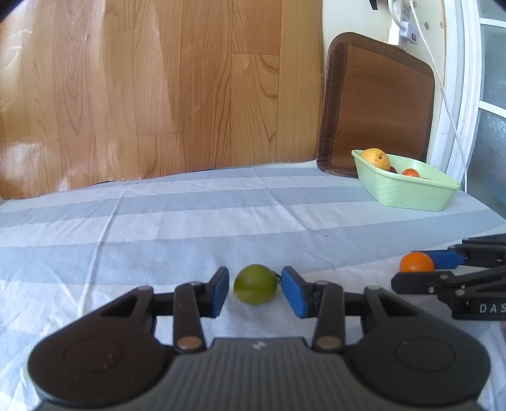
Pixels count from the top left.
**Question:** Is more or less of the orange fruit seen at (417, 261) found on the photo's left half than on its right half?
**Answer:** Less.

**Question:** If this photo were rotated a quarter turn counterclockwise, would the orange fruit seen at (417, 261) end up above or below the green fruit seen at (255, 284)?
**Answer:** Above.

